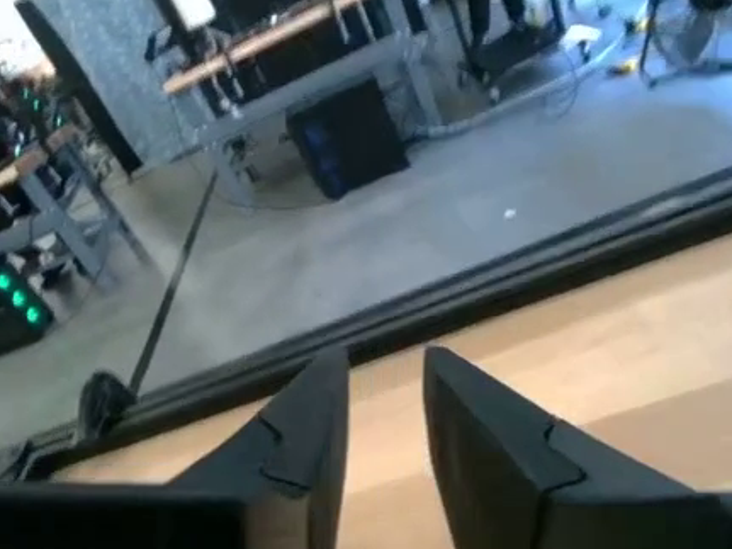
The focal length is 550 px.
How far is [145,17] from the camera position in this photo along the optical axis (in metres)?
3.498

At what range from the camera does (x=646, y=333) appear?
32.3cm

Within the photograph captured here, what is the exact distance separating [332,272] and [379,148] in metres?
0.985

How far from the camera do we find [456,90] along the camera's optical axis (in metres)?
3.439

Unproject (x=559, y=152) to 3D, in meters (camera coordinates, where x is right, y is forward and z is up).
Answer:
(0.821, 2.428, 0.523)

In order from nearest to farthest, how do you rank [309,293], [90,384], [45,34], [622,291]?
[622,291]
[90,384]
[309,293]
[45,34]

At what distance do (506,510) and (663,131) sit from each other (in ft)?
8.276

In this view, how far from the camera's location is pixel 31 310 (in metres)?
3.021

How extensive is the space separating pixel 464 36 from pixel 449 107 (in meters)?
0.426

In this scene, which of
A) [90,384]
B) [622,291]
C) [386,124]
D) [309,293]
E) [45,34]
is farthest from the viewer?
[45,34]

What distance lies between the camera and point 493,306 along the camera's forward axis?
0.382 meters

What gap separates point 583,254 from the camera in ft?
1.232

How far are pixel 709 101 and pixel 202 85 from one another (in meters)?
2.599

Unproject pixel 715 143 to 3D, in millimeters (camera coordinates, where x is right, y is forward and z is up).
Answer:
(1230, 2045, 462)

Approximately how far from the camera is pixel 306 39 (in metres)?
3.131

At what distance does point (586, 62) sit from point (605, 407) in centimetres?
321.8

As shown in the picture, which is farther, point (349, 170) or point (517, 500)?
point (349, 170)

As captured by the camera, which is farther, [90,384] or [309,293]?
[309,293]

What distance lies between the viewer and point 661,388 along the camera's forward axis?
0.292 metres

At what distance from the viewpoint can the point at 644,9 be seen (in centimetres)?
324.1

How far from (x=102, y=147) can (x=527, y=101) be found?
9.585ft

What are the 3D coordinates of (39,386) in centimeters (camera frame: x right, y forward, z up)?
(-148.3, 237.4, -51.0)

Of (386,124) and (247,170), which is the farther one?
(247,170)
